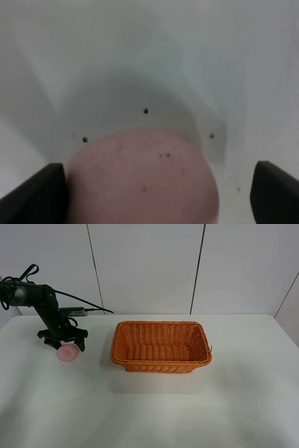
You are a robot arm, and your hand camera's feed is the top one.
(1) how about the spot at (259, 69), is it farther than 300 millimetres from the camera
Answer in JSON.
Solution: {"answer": false}
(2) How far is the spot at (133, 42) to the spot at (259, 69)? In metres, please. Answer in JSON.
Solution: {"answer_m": 0.068}
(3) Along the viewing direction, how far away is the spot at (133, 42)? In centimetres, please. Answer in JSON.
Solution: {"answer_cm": 11.6}
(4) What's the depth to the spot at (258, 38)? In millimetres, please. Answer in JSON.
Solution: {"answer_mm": 119}
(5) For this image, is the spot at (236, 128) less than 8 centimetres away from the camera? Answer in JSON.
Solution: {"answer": false}
